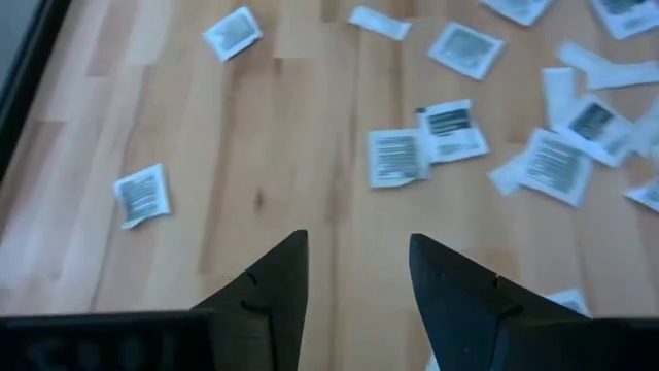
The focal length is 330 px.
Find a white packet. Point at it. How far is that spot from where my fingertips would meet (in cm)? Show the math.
Where the fingertips would meet: at (363, 246), depth ≈ 11.0 cm
White packet: at (140, 190), depth ≈ 31.6 cm
Ahead = object depth − fingertip depth = 31.6 − 11.0 = 20.6 cm
Right of the fingertips ≈ -19.3 cm
Down from the fingertips ≈ -1.7 cm
Straight-line distance = √(ahead² + right² + down²) = √(20.6² + (-19.3)² + (-1.7)²) = 28.3 cm
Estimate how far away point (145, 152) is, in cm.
33.0
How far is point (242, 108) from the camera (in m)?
0.332
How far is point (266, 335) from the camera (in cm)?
5.9
